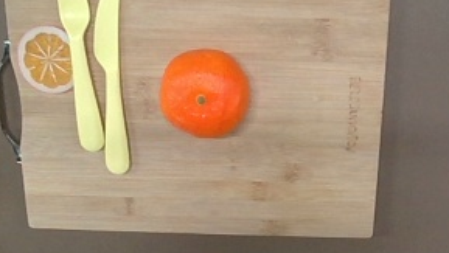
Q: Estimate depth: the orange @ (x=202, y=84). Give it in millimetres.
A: 479 mm or so.
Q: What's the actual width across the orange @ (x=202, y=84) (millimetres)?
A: Close to 72 mm.
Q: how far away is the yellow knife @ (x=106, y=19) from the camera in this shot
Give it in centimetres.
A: 51.5 cm from the camera.
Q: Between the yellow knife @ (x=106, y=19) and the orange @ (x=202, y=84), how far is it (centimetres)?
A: Somewhere around 11.5 cm.
